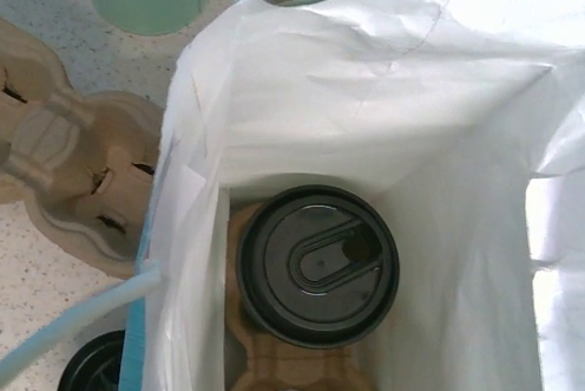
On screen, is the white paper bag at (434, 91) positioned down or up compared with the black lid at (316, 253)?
up
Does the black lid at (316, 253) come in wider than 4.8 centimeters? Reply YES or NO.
YES
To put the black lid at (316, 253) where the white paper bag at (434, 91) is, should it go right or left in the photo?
right
